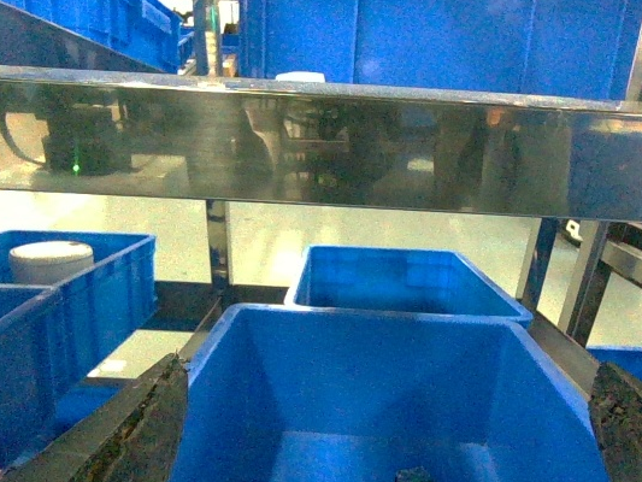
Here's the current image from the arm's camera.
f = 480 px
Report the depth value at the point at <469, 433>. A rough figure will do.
0.60 m
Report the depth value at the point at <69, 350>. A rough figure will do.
0.69 m
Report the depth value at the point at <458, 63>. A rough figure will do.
0.55 m
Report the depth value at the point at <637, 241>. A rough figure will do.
0.85 m
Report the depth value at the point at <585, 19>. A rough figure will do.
0.53 m
